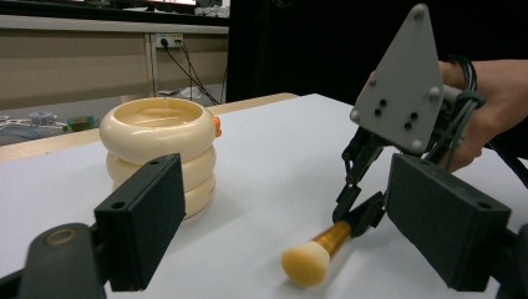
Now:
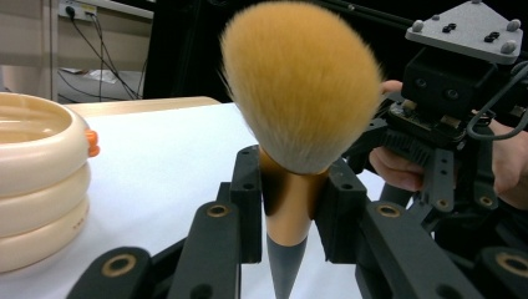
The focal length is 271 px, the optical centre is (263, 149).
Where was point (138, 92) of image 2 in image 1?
[221, 102]
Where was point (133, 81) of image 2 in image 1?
[215, 93]
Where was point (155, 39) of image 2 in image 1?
[232, 50]
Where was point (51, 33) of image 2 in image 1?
[152, 63]
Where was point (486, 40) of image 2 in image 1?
out of view
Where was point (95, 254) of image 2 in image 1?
[224, 214]
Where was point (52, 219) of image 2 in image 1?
[197, 184]
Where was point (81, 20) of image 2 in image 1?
[172, 48]
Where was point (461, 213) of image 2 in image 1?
out of view
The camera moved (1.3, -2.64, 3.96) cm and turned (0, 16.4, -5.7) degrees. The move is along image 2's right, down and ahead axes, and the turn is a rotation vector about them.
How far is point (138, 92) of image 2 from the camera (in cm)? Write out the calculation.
Match in image 1: (221, 102)
Lens distortion: small
Corrected for the turn = (221, 102) rotated by (0, -16.4, 5.7) degrees = (141, 89)
Parallax in x = 141 - 138 = 3 px, too small to triangulate
Depth: about 185.0 cm
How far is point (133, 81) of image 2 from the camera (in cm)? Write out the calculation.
Match in image 1: (215, 93)
Lens distortion: small
Corrected for the turn = (215, 93) rotated by (0, -16.4, 5.7) degrees = (135, 79)
Parallax in x = 135 - 133 = 2 px, too small to triangulate
Depth: about 182.2 cm
